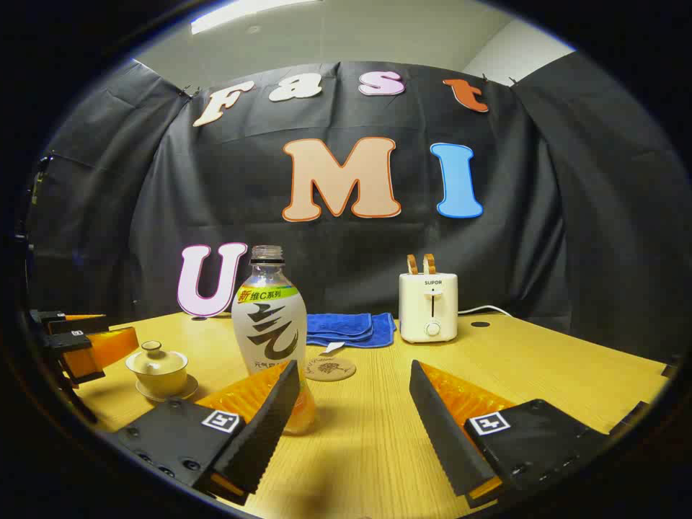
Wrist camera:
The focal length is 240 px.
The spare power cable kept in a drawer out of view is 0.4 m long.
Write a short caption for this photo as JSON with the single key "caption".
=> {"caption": "A robot gripper's view of a tabletop with a drink bottle, a lidded cup and a kitchen appliance in front of a dark curtain with large letters"}
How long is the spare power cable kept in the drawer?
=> The spare power cable is 0.4 m long.
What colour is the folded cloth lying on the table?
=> The folded cloth is blue.
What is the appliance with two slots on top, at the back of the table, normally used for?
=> It is normally used for toasting slices of bread.
I'd like to know the distance between the white toaster at pixel column 429, row 305 and the coaster at pixel column 329, row 369. [cm]
=> 25 cm
